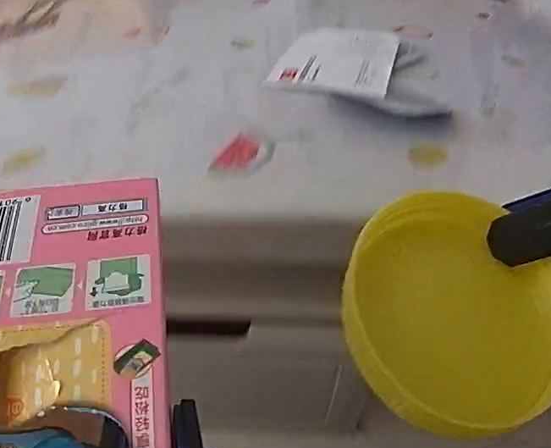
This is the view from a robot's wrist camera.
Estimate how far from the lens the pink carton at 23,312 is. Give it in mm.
115 mm

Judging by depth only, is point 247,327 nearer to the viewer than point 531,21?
Yep

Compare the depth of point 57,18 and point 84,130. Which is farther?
Point 57,18

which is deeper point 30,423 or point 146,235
Point 146,235

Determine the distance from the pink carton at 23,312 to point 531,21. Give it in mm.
750 mm

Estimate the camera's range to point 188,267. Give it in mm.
300 mm

